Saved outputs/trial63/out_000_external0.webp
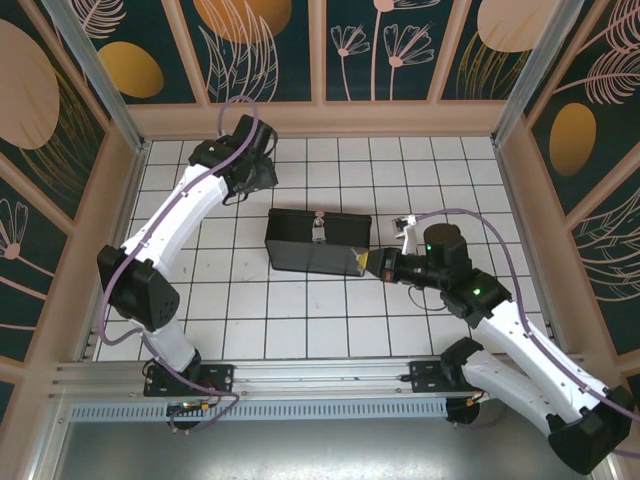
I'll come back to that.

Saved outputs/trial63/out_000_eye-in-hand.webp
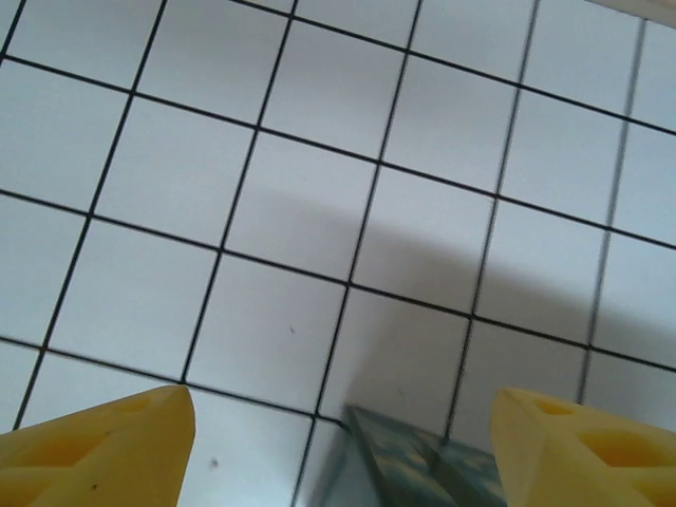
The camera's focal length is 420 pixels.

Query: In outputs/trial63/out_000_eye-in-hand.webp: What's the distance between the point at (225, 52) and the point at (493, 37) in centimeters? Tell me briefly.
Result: Approximately 22.6 cm.
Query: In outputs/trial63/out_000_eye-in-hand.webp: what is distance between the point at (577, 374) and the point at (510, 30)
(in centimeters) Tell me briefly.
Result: Just about 29.3 cm.
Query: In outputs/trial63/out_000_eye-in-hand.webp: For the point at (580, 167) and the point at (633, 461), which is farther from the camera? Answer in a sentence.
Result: That's the point at (580, 167).
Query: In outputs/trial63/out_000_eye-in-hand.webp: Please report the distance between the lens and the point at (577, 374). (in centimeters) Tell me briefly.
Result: About 32.8 cm from the camera.
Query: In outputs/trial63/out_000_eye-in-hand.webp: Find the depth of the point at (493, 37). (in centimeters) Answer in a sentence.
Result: The depth is 35.5 cm.
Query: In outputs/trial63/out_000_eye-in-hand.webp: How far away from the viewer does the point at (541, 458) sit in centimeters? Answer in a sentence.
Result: Its depth is about 7.2 cm.
